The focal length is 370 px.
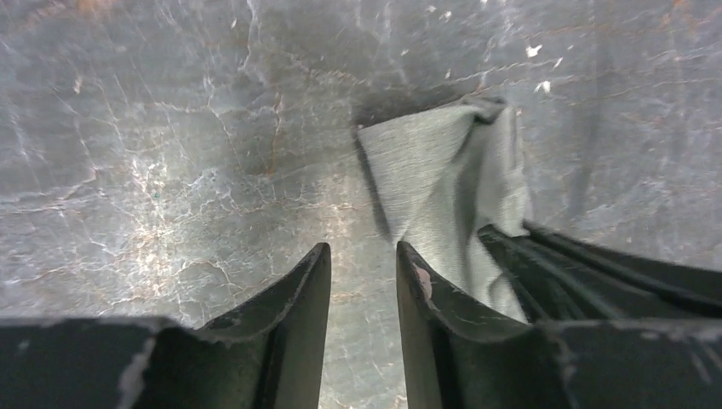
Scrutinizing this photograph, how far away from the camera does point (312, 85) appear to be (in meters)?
0.189

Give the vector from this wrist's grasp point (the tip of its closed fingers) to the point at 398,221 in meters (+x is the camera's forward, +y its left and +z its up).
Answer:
(0.053, -0.019, 0.010)

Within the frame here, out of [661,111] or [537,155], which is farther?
[661,111]

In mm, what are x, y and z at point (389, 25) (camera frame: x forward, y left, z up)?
(197, -12, 96)

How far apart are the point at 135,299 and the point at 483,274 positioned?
19.3 centimetres

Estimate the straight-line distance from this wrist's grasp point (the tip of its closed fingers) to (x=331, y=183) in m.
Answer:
0.065

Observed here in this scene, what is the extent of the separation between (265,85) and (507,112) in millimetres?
120

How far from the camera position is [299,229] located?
20.3 cm

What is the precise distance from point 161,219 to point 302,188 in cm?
7.0

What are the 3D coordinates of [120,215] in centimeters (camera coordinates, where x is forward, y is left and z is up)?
(17.2, 11.6, -0.4)

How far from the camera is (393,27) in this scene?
0.197 m

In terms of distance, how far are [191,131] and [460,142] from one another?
13.4 centimetres

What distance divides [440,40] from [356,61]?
52 millimetres

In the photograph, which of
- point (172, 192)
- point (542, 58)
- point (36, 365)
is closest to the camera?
point (36, 365)

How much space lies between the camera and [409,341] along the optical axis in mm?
103

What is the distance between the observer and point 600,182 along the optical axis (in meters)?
0.277

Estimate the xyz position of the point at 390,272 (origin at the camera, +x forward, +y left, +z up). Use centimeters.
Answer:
(22.9, -1.4, -4.1)

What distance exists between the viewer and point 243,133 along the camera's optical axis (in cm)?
18.3

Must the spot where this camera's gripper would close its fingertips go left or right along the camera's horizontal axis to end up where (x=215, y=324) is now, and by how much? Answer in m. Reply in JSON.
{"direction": "left", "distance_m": 0.029}

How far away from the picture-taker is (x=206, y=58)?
0.558 feet

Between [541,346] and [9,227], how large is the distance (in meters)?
0.211

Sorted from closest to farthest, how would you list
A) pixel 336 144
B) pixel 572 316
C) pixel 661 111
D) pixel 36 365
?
pixel 36 365, pixel 572 316, pixel 336 144, pixel 661 111

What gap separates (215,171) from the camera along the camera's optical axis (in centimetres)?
18.2

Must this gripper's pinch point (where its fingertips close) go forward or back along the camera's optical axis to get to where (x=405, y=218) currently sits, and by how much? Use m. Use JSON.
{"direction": "forward", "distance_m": 0.050}

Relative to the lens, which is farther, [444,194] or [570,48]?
[570,48]

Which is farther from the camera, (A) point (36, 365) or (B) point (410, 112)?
(B) point (410, 112)

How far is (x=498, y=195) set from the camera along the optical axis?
0.555 ft
